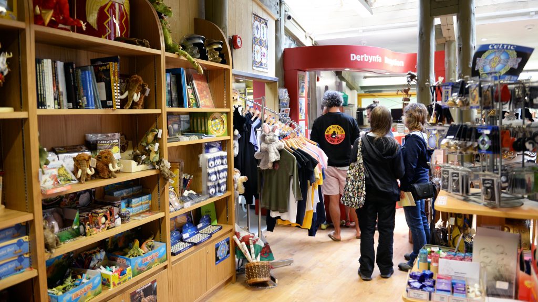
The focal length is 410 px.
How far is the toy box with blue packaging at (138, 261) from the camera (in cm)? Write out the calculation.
Opposite edges: (108, 259), (165, 243)
Physical span ~ 37.6 cm
Span in pixels = sqrt((165 - 108)**2 + (259 - 243)**2) = 59 px
Distance = focal length * physical span / span in pixels = 410 * 37.6 / 59 = 261.3 cm
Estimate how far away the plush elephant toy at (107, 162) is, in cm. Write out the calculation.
Opposite edges: (107, 149), (107, 178)
Physical span ~ 16.9 cm
Span in pixels = 178 - 149 = 29 px
Distance = focal length * physical span / span in pixels = 410 * 16.9 / 29 = 238.9 cm
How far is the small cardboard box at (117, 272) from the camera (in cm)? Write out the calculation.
Opposite edges: (100, 274), (132, 274)
Physical span ~ 18.1 cm
Span in pixels = 132 - 100 = 32 px
Distance = focal length * physical span / span in pixels = 410 * 18.1 / 32 = 231.9 cm
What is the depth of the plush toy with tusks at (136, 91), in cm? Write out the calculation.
Opposite edges: (134, 74), (134, 109)
Physical span ~ 21.5 cm
Span in pixels = 109 - 74 = 35 px
Distance = focal length * physical span / span in pixels = 410 * 21.5 / 35 = 251.9 cm
